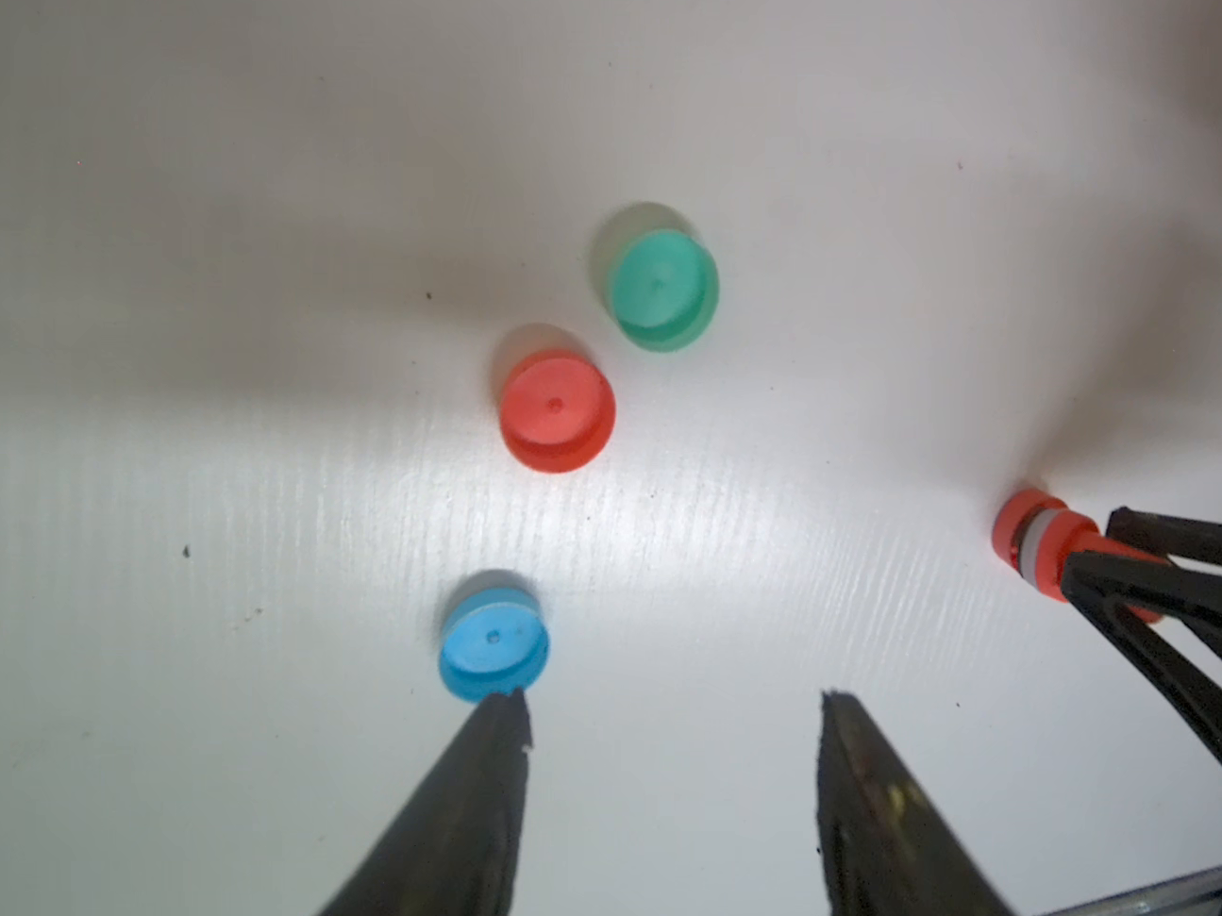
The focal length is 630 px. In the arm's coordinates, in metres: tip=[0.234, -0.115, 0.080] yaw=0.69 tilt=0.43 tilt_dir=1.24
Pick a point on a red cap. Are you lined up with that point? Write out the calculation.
Red cap: at (554, 410)
Going straight down, the gripper lands at: (567, 514)
Gap right in the image ≈ -0.003 m
Gap up in the image ≈ 0.027 m
Image right, in the arm's axes = (cos(yaw), sin(yaw)) = (cos(0.69), sin(0.69)) = (0.771, 0.637)
Image up, in the arm's axes = (-sin(yaw), cos(yaw)) = (-0.637, 0.771)
Move = gap right × image right + gap up × image up = -0.003 × (0.771, 0.637) + 0.027 × (-0.637, 0.771) = (-0.020, 0.019) m
New position = tip + move = (0.234, -0.115) + (-0.020, 0.019) = (0.214, -0.096) m
Distance to move = √((-0.020)² + 0.019²) = 0.028 m
Lined up (within 0.02 m)? 0.028 ≥ 0.02, so no
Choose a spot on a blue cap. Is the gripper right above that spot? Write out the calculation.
Blue cap: at (493, 646)
Going straight down, the gripper lands at: (567, 514)
Gap right in the image ≈ -0.019 m
Gap up in the image ≈ -0.030 m
Image right, in the arm's axes = (cos(yaw), sin(yaw)) = (cos(0.69), sin(0.69)) = (0.771, 0.637)
Image up, in the arm's axes = (-sin(yaw), cos(yaw)) = (-0.637, 0.771)
Move = gap right × image right + gap up × image up = -0.019 × (0.771, 0.637) + (-0.030) × (-0.637, 0.771) = (0.004, -0.035) m
New position = tip + move = (0.234, -0.115) + (0.004, -0.035) = (0.238, -0.150) m
Distance to move = √(0.004² + (-0.035)²) = 0.035 m
Lined up (within 0.02 m)? 0.035 ≥ 0.02, so no
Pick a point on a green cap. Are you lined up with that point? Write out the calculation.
Green cap: at (662, 288)
Going straight down, the gripper lands at: (567, 514)
Gap right in the image ≈ 0.024 m
Gap up in the image ≈ 0.053 m
Image right, in the arm's axes = (cos(yaw), sin(yaw)) = (cos(0.69), sin(0.69)) = (0.771, 0.637)
Image up, in the arm's axes = (-sin(yaw), cos(yaw)) = (-0.637, 0.771)
Move = gap right × image right + gap up × image up = 0.024 × (0.771, 0.637) + 0.053 × (-0.637, 0.771) = (-0.015, 0.056) m
New position = tip + move = (0.234, -0.115) + (-0.015, 0.056) = (0.219, -0.059) m
Distance to move = √((-0.015)² + 0.056²) = 0.058 m
Lined up (within 0.02 m)? 0.058 ≥ 0.02, so no
